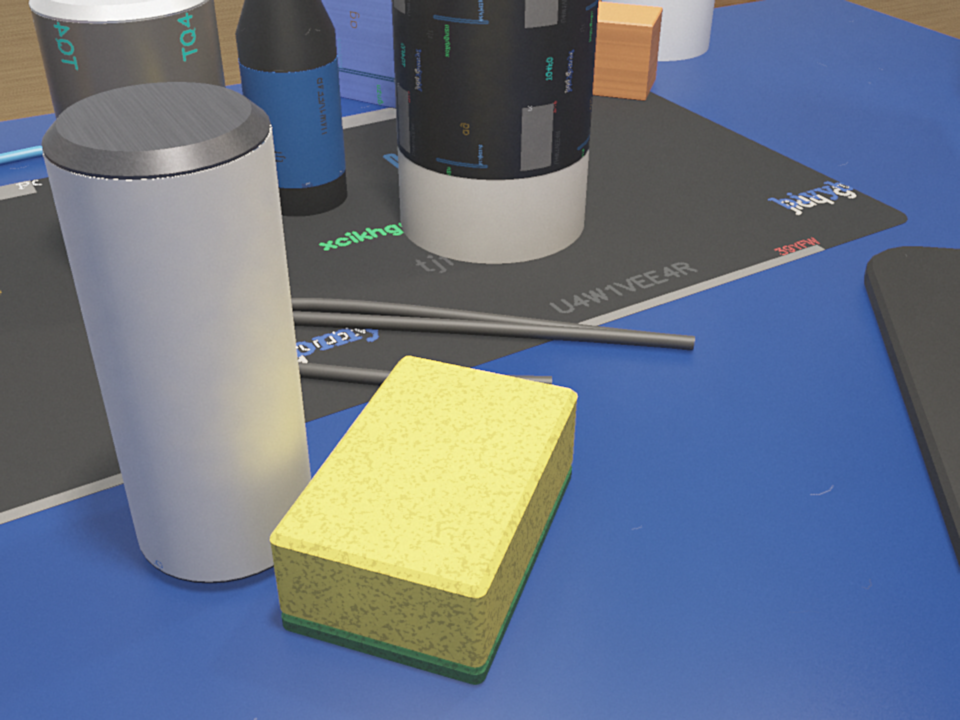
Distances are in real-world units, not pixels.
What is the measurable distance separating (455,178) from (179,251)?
0.219 meters

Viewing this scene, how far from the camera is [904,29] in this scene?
2.491ft

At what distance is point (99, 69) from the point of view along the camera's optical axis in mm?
374

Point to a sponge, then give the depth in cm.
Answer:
(428, 518), 27.5 cm

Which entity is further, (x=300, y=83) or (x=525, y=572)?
(x=300, y=83)

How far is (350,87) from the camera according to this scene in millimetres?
629

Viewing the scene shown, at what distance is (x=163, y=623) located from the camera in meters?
0.292

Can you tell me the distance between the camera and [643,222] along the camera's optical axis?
1.635ft

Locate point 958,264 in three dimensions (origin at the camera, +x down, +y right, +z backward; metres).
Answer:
(-0.041, 0.204, -0.445)

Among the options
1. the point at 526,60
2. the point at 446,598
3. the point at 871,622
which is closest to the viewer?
the point at 446,598

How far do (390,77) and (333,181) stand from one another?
13.6cm

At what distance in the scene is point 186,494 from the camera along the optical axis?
28.0cm

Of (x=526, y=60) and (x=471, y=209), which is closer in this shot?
(x=526, y=60)

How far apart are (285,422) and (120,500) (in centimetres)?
8.3

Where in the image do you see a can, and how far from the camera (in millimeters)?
(186, 316), 249 millimeters

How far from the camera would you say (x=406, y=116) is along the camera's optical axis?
1.470 ft

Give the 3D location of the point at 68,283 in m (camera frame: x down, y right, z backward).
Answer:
(-0.033, -0.177, -0.448)

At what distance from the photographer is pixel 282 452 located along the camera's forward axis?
288mm

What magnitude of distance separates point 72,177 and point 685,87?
0.494 metres
